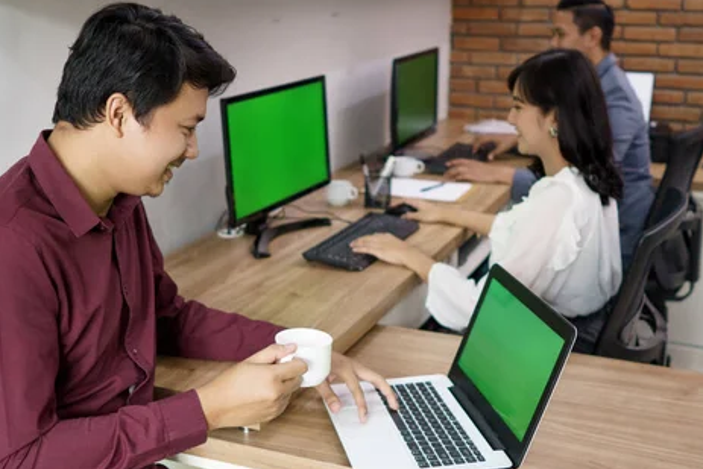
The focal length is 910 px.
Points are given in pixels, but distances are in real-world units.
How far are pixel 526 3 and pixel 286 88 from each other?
7.25ft

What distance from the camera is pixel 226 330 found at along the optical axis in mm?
1776

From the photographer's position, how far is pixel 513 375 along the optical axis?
4.99 feet

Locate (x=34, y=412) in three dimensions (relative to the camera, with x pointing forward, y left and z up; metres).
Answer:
(1.25, 0.44, -0.25)

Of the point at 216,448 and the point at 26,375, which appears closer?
the point at 26,375

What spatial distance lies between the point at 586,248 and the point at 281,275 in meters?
0.76

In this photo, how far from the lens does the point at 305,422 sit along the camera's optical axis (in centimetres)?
160

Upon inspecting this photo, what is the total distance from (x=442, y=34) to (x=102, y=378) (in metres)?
3.41

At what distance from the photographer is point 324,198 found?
3.10 m

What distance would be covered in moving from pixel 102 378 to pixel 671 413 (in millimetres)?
991

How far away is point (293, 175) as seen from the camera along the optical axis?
2.71 meters

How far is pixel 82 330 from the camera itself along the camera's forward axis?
140 centimetres

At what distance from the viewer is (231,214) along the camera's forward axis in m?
2.38

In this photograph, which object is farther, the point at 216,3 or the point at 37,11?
the point at 216,3

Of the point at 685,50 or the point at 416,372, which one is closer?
the point at 416,372

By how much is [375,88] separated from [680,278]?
1553 mm

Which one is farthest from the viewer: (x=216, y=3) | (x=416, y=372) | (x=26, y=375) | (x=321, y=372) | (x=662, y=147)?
(x=662, y=147)

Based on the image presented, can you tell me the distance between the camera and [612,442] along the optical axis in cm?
152

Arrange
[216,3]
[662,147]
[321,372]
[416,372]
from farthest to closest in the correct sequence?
[662,147]
[216,3]
[416,372]
[321,372]

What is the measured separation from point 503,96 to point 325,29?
155 centimetres

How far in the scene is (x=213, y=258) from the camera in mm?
2452

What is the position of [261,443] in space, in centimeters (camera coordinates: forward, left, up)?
(151, 15, -35)

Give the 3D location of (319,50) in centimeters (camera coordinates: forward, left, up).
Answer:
(326, 11, 65)
